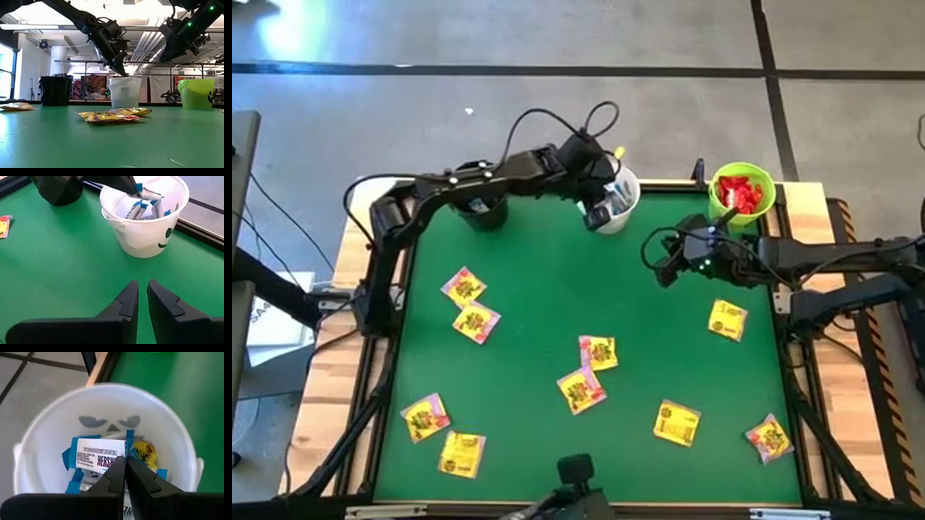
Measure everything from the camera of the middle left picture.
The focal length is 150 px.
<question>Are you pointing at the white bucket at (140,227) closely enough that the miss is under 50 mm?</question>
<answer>yes</answer>
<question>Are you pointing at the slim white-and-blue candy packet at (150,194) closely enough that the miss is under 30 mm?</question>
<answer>no</answer>
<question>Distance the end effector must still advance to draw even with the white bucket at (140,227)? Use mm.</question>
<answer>128 mm</answer>
